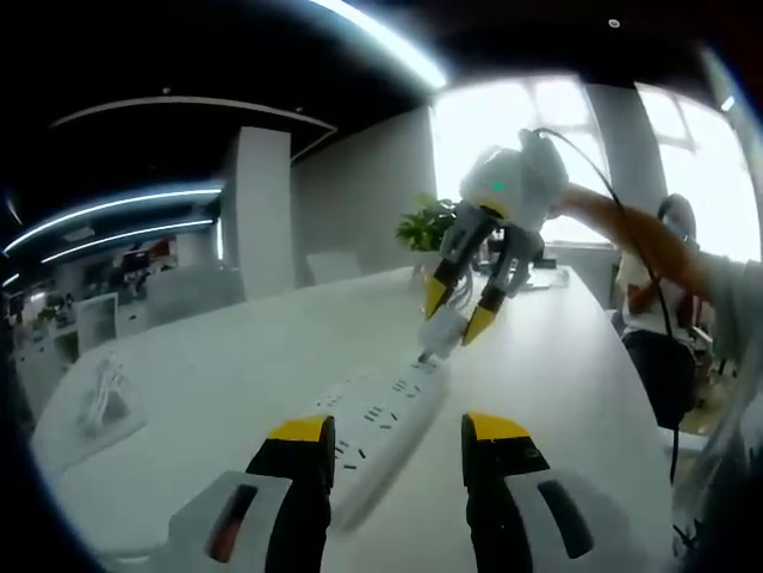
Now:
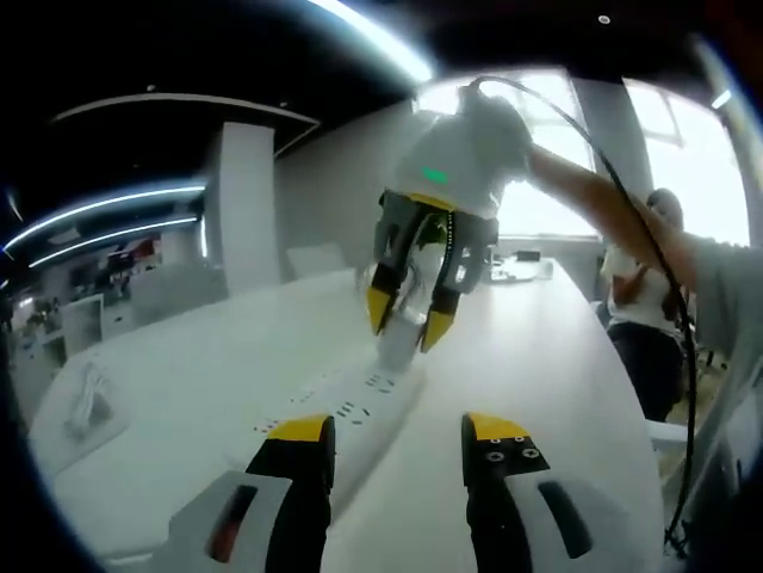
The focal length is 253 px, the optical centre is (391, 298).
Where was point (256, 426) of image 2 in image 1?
hidden
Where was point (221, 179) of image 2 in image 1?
[237, 182]
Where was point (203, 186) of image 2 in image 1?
[219, 189]
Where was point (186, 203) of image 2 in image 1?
[202, 205]
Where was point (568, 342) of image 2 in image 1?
[583, 349]
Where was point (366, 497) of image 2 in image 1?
[392, 494]
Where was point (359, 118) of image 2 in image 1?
[376, 124]
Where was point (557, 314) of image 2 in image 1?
[573, 322]
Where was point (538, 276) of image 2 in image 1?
[554, 284]
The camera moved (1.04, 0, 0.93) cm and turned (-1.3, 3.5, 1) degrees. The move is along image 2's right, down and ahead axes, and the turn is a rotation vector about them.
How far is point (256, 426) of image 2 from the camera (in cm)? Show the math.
Same point in image 1: hidden, so can't triangulate
Estimated depth ≈ 18.1 cm
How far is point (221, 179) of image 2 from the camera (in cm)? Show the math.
Same point in image 1: (237, 182)
Lens distortion: too large to triangulate
Estimated depth ≈ 203.4 cm
